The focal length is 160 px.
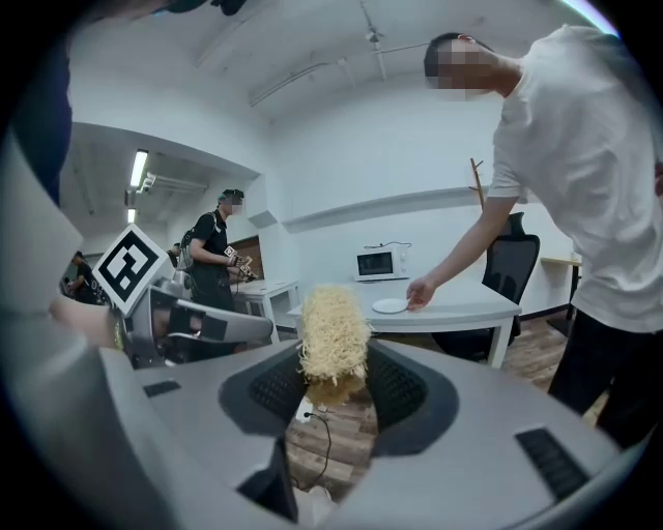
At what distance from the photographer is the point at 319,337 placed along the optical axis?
9.7 centimetres

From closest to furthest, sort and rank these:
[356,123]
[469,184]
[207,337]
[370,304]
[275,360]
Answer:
[275,360]
[207,337]
[370,304]
[469,184]
[356,123]

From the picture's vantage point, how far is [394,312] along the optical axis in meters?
0.579

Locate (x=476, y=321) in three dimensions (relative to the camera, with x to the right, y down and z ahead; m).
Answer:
(0.507, 0.207, 0.426)

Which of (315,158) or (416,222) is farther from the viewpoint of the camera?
(315,158)

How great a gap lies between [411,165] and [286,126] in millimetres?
1816

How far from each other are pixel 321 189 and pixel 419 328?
5.355 ft

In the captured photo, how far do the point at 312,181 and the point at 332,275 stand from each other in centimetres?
113.7

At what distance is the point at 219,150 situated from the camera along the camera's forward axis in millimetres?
1199

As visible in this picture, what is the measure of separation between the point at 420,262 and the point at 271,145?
250.3 cm

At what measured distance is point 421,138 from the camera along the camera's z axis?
1.201 meters

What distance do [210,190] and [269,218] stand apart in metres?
2.203

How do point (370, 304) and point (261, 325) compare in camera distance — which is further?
point (370, 304)

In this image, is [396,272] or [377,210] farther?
[377,210]

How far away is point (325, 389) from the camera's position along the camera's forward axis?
0.096m

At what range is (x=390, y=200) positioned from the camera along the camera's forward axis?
150.5cm

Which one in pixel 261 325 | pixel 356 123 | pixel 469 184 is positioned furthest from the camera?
pixel 356 123

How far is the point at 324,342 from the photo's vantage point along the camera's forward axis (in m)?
0.096

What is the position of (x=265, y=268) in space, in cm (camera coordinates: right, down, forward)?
(-92.7, 6.8, 202.2)

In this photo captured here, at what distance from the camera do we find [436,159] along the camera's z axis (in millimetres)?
1178

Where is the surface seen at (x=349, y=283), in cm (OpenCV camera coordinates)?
(12.8, 15.9, 126.2)

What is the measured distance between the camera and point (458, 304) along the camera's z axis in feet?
1.729

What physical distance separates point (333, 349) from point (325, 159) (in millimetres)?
1963
